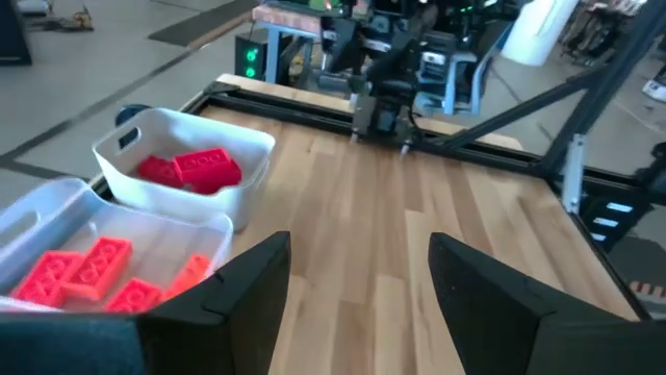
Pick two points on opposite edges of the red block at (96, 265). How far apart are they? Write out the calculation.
Actual size ≈ 4.0 cm
Opposite edges: (85, 257), (115, 280)
Size in the image = √((115 − 85)² + (280 − 257)²) = 38 px
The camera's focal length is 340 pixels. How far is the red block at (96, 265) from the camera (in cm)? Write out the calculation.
Depth = focal length × actual size / size in the image = 340 × 4.0 / 38 = 35.8 cm
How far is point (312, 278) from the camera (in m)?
0.41
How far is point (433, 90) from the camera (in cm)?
44.8
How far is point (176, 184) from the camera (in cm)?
46.4
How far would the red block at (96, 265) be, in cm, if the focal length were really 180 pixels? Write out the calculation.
Depth = focal length × actual size / size in the image = 180 × 4.0 / 38 = 18.9 cm
